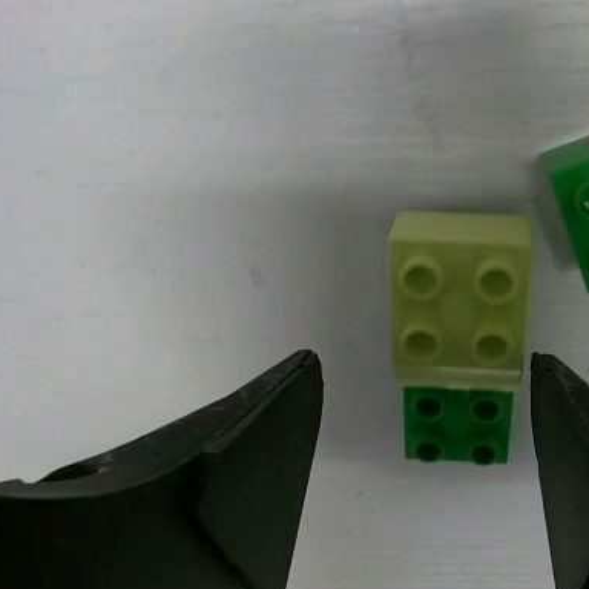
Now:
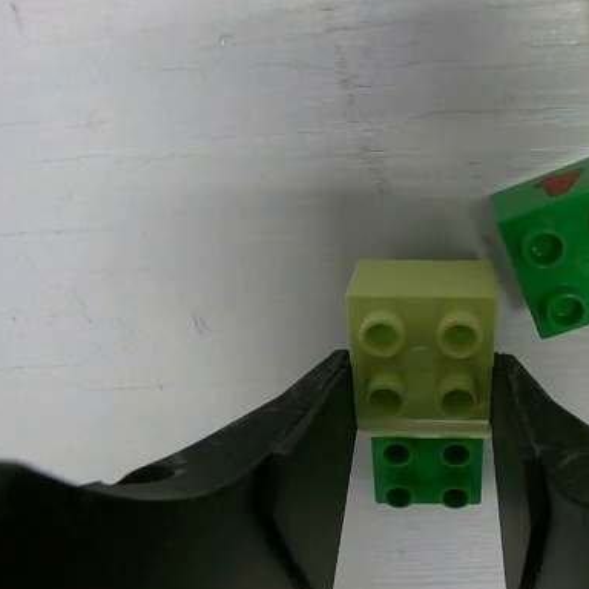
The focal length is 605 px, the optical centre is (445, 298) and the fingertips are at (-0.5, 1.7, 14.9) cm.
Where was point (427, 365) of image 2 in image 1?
[463, 311]
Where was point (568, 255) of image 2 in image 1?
out of view
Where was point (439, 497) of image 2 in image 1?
[467, 454]
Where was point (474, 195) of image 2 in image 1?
[527, 152]
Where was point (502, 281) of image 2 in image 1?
[548, 236]
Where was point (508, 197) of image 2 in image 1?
[560, 152]
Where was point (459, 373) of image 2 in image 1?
[495, 319]
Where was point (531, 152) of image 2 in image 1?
[583, 111]
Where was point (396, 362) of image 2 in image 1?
[433, 307]
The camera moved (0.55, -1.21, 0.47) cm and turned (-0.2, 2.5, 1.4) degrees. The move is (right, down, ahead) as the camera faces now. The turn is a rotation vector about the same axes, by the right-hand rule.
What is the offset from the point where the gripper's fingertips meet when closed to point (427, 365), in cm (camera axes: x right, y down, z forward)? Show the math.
Same point in image 1: (463, 311)
Lens distortion: small
With the camera's turn undone = (463, 311) rotated by (0.2, -2.5, -1.4) degrees = (437, 309)
Shift in y = 309 - 365 = -56 px
Pixels from centre = 309 - 298 = 11 px
Depth = (focal length * move down - pixels from centre * move ahead) / shift = (605 * (-1.21) - 11 * 0.47) / (-56) = (-732.05 - 5.17) / (-56) = -737.22 / (-56) = 13.2 cm
Right of the camera = (x - centre x) * depth / focal length = (427 - 445) * 13.2 / 605 = -0.4 cm
Down from the camera = (y - centre y) * depth / focal length = (365 - 298) * 13.2 / 605 = 1.5 cm
From the fingertips = (right, down, depth) - fingertips = (-0.4, 1.5, 13.2) - (-0.5, 1.7, 14.9) = (0.1, -0.2, -1.7) cm
If I closed now, would that point be between the fingertips? maybe
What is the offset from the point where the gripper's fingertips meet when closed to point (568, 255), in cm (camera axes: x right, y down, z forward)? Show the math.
Same point in image 1: out of view, so can't triangulate
Estimated depth ≈ 13.1 cm
Right of the camera = (x - centre x) * depth / focal length = (568 - 445) * 13.1 / 605 = 2.7 cm
Down from the camera = (y - centre y) * depth / focal length = (255 - 298) * 13.1 / 605 = -0.9 cm
From the fingertips = (right, down, depth) - fingertips = (2.7, -0.9, 13.1) - (-0.5, 1.7, 14.9) = (3.2, -2.6, -1.8) cm
If I closed now, would that point be between the fingertips? no
